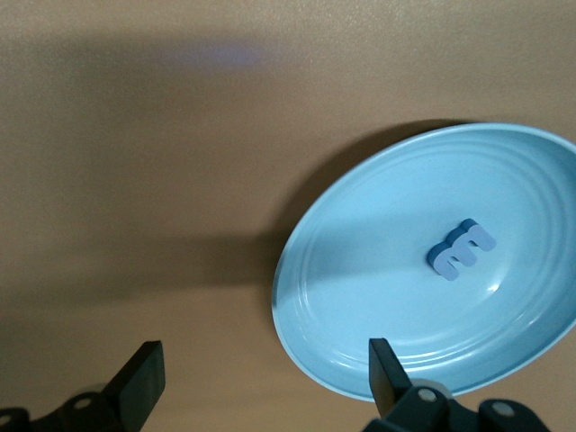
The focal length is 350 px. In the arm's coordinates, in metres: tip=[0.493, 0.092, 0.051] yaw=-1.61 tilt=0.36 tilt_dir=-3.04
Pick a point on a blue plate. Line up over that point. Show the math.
Blue plate: pixel (360, 271)
Spot straight below the gripper: (266, 274)
Gap right in the image ≈ 0.057 m
Gap up in the image ≈ 0.002 m
Image right, in the arm's axes = (cos(yaw), sin(yaw)) = (cos(-1.61), sin(-1.61)) = (-0.039, -0.999)
Image up, in the arm's axes = (-sin(yaw), cos(yaw)) = (0.999, -0.039)
Move = gap right * image right + gap up * image up = 0.057 * (-0.039, -0.999) + 0.002 * (0.999, -0.039) = (0.000, -0.057) m
Goal = tip + move = (0.493, 0.092) + (0.000, -0.057) = (0.493, 0.035) m
Length of the move = sqrt(0.000^2 + (-0.057)^2) = 0.057 m
Lined up to begin with (within 0.02 m)? 0.057 >= 0.02, so no
